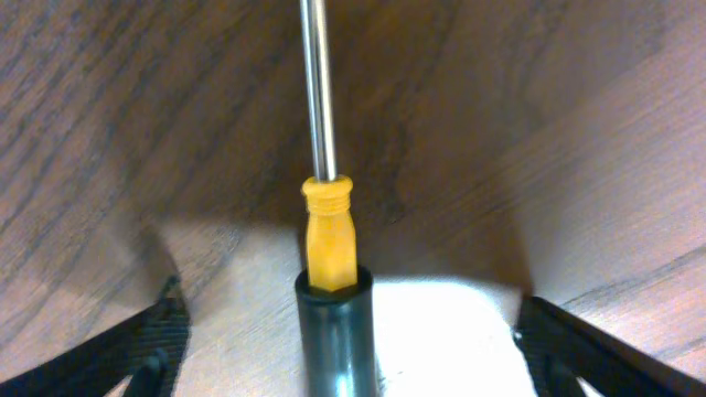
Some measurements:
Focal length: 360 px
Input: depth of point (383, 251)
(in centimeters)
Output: around 8.9 centimeters
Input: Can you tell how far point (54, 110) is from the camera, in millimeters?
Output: around 81 millimeters
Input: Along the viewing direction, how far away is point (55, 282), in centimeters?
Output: around 9.7 centimeters
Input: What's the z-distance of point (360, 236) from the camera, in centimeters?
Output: around 8.8 centimeters
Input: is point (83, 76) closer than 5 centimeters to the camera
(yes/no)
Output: no
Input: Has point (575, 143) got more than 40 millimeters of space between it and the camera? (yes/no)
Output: yes
